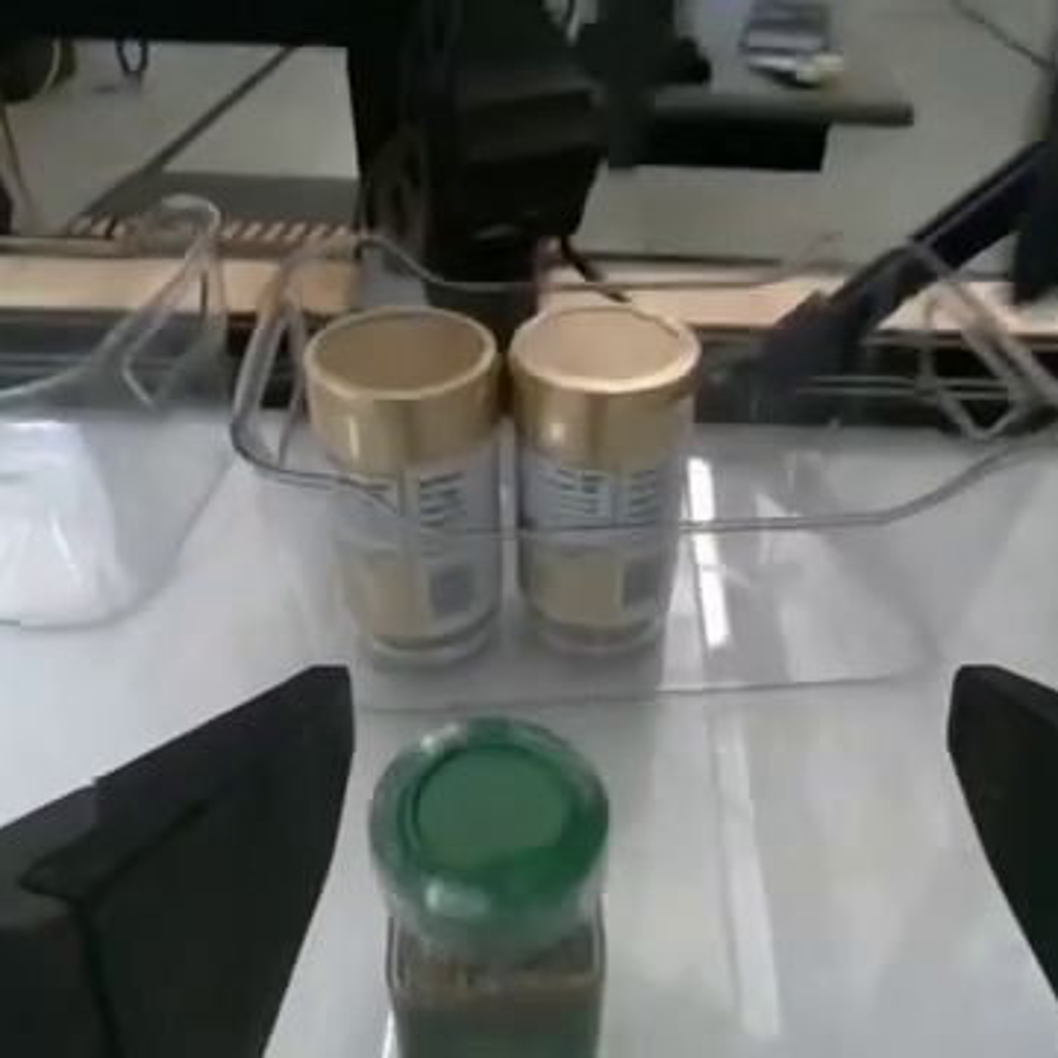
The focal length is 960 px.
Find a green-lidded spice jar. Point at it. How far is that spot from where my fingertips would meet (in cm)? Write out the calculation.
Where the fingertips would meet: at (657, 705), depth: about 11.0 cm
Green-lidded spice jar: at (486, 836), depth: about 16.8 cm
Forward = object depth - fingertip depth = 16.8 - 11.0 = 5.8 cm
Right of the fingertips: about -2.5 cm
Down from the fingertips: about 3.4 cm
Distance = sqrt(forward^2 + right^2 + down^2) = sqrt(5.8^2 + (-2.5)^2 + 3.4^2) = 7.2 cm
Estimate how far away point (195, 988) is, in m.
0.07
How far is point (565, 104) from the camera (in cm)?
38.2
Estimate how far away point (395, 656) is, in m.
0.34
